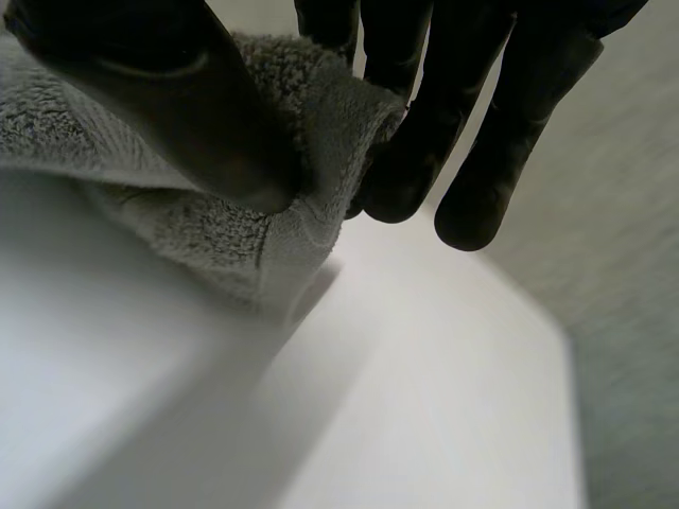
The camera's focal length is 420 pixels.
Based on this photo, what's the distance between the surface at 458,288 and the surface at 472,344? about 7.9 centimetres
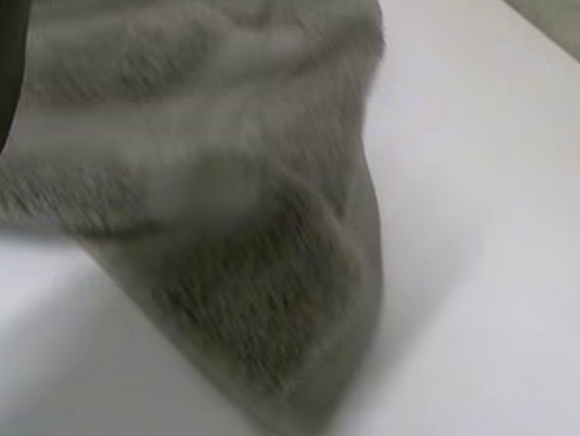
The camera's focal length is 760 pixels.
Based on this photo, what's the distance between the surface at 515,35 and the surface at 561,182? about 16.8 centimetres
